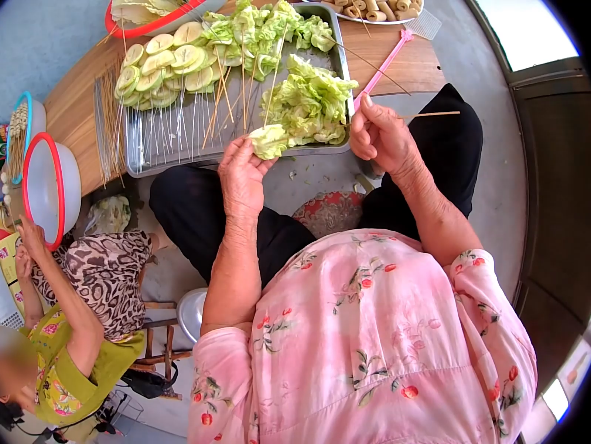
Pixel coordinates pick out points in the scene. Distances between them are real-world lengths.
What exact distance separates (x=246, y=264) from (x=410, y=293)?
0.223m

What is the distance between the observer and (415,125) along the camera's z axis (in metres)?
0.363

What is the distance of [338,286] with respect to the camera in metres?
0.265

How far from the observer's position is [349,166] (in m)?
0.716

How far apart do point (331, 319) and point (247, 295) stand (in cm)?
14.4

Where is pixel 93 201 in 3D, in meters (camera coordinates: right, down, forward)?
(-0.939, -0.098, 0.743)

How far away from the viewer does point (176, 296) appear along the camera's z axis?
2.837 feet

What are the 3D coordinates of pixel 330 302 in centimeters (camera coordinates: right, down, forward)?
(4.0, 9.0, 24.3)

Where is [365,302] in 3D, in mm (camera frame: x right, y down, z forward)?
(75, 84, 222)

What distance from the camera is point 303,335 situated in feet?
0.717

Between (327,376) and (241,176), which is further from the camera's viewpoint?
(241,176)

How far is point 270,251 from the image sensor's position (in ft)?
1.240

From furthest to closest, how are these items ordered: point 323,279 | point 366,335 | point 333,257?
point 333,257, point 323,279, point 366,335

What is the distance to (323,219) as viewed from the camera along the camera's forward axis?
17.96 inches

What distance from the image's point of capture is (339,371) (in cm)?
17.5

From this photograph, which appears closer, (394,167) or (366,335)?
(366,335)

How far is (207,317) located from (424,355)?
29.3 cm

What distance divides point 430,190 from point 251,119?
357 millimetres

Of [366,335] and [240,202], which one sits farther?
[240,202]

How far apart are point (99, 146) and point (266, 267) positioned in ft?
1.843

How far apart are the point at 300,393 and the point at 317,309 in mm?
96

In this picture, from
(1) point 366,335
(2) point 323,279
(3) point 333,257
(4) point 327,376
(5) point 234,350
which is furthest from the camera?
(3) point 333,257

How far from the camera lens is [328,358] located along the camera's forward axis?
18.6 cm
